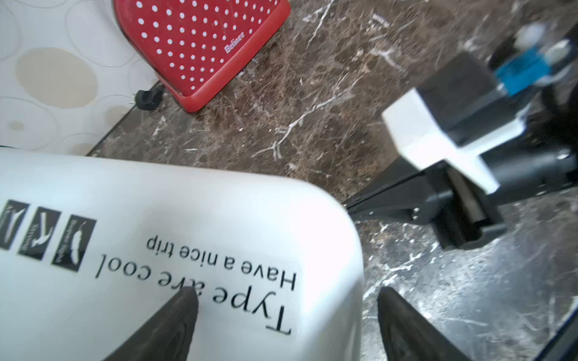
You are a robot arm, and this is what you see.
point [358, 11] camera distance = 387 mm
point [143, 136] distance to camera = 428 mm
point [350, 189] camera range = 306 mm
depth diff point [373, 151] - point [245, 208] = 202 mm
camera-to-point [382, 49] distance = 356 mm
point [353, 343] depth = 102 mm
point [373, 151] ↔ point [353, 343] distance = 260 mm
est. distance point [358, 11] to point [382, 49] = 95 mm
